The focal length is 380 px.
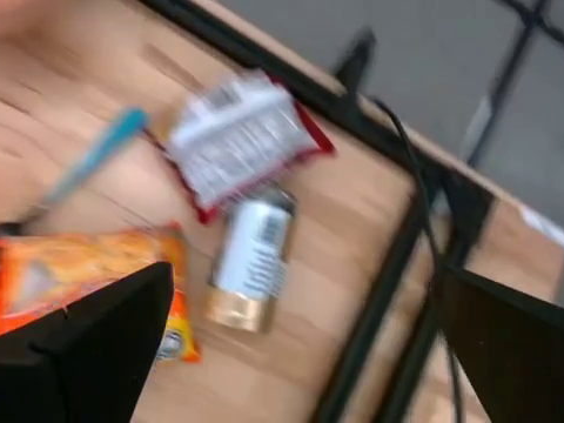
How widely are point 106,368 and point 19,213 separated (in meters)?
0.299

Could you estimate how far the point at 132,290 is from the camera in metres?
0.083

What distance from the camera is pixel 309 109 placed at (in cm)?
38.6

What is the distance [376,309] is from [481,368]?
0.281 m

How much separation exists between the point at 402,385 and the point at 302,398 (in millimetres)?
94

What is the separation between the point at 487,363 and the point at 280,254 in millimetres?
231

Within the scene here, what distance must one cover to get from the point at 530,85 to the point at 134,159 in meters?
1.552

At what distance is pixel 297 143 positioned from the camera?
330mm

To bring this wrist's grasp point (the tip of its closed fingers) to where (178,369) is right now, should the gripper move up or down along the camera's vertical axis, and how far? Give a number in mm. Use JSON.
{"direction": "down", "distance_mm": 115}

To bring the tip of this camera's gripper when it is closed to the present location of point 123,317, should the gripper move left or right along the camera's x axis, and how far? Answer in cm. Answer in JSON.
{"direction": "left", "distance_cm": 3.9}

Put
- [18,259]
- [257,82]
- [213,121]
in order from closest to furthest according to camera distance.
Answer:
[18,259] < [213,121] < [257,82]

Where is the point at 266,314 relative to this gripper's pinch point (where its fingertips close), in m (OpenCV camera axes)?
(-0.020, 0.064, 0.199)

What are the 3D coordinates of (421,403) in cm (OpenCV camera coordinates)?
(13.1, 18.1, 36.4)

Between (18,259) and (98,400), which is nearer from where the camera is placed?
(98,400)

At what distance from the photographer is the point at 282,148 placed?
0.319 metres

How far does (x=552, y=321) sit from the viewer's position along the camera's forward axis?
7.3cm

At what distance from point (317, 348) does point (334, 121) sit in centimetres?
21.8

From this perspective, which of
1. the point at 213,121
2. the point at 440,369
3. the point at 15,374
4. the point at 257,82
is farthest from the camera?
the point at 440,369

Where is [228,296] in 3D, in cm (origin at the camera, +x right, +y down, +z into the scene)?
(-4.2, 6.6, 29.5)

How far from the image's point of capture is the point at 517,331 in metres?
0.078

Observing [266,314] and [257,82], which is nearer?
[266,314]

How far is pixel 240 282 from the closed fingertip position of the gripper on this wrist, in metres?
0.194

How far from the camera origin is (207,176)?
0.298 meters

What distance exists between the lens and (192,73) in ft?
1.193

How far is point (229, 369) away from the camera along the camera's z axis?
330 millimetres

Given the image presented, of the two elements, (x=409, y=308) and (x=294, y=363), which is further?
(x=409, y=308)

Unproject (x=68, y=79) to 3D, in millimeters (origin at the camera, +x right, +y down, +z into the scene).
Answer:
(-190, -118, 333)
